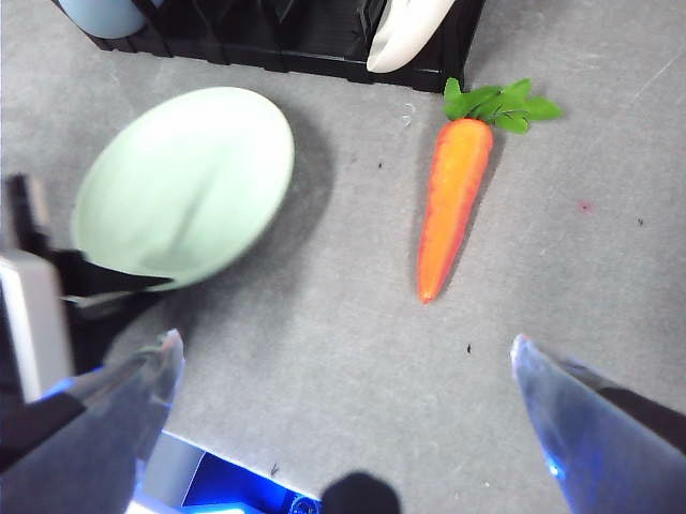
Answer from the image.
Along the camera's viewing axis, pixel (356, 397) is 349 mm out.
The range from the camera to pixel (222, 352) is 383 mm.
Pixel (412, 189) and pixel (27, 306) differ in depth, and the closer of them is pixel (27, 306).
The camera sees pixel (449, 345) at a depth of 344 mm.
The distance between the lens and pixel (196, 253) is 396 mm.
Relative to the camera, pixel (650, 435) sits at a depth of 63 mm.
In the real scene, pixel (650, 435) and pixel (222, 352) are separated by 353 mm, point to point.
